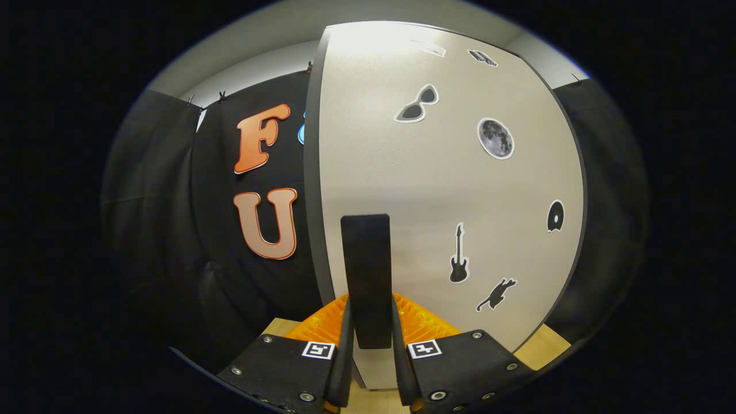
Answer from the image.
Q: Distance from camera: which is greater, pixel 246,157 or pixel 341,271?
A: Pixel 246,157.
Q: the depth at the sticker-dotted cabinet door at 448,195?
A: 0.15 meters.
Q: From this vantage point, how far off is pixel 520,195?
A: 0.14 meters.
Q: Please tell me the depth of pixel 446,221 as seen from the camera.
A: 0.15 meters.
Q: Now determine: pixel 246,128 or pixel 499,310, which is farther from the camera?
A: Pixel 246,128.
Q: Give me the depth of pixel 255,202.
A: 0.71 meters.
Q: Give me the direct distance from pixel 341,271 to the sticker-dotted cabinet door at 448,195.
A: 0.12 meters.
